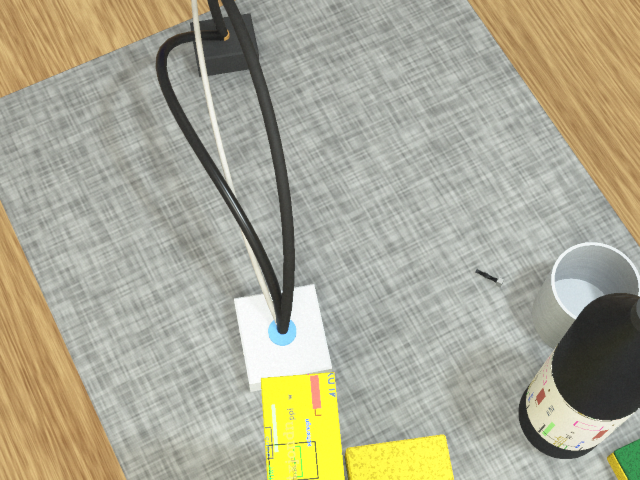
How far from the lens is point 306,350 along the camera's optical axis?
3.508ft

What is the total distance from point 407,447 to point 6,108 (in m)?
0.59

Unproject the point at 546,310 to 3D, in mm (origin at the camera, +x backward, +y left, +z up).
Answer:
(-1067, -226, -70)

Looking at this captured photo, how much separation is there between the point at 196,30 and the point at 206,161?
0.453ft

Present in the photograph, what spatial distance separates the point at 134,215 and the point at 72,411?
856mm

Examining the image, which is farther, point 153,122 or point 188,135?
point 153,122

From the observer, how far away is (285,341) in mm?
1067

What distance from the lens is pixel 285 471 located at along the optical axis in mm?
751

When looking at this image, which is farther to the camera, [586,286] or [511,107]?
[511,107]

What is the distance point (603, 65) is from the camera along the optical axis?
2228mm

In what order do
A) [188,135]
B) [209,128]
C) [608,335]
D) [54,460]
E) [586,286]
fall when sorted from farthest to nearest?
[54,460] > [209,128] > [586,286] > [188,135] > [608,335]

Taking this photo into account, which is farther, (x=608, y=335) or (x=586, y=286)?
(x=586, y=286)

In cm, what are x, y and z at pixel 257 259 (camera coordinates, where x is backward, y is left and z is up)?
(-102.3, 6.0, -1.9)

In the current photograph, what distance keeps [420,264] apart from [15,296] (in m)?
1.09

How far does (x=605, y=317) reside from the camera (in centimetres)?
84.2

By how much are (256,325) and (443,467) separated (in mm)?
231

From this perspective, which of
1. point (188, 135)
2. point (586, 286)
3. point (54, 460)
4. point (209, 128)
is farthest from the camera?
point (54, 460)

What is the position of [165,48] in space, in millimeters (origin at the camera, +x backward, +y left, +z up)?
(-1084, 157, 194)

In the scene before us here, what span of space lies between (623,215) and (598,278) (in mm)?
1023

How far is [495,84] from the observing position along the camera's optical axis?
123.7 cm

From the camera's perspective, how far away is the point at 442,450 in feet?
3.39

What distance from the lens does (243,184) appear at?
1.18 m

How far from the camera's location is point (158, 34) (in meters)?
1.25
